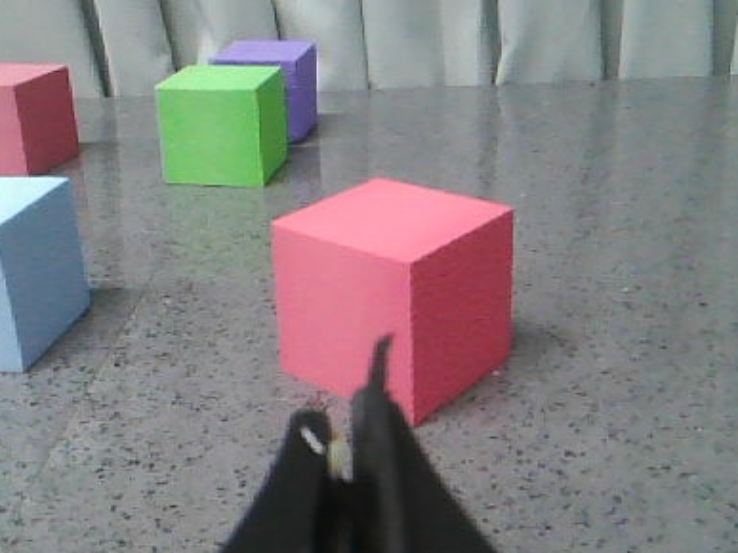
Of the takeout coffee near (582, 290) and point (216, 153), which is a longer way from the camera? I don't see any takeout coffee in this image.
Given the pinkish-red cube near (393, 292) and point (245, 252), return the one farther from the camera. Point (245, 252), it's more distant.
